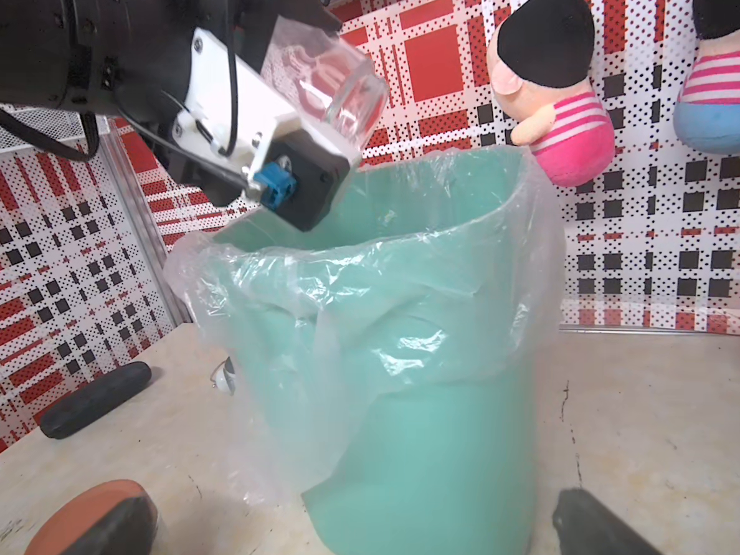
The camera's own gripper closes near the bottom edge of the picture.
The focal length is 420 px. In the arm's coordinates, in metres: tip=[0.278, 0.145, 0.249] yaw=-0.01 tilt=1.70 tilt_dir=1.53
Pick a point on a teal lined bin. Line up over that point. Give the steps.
Teal lined bin: pixel (426, 475)
Where the gripper would land: below the picture
Offset right in the picture ≈ 0.022 m
Offset up in the picture ≈ 0.131 m
Picture right, in the arm's axes = (cos(yaw), sin(yaw)) = (cos(-0.01), sin(-0.01)) = (1.000, -0.010)
Picture up, in the arm's axes = (-sin(yaw), cos(yaw)) = (0.010, 1.000)
Move = offset right × picture right + offset up × picture up = 0.022 × (1.000, -0.010) + 0.131 × (0.010, 1.000) = (0.023, 0.131) m
Target = tip + move = (0.278, 0.145) + (0.023, 0.131) = (0.301, 0.276) m
Length of the move = √(0.023² + 0.131²) = 0.133 m
Lined up already (within 0.02 m)? 0.133 ≥ 0.02, so no
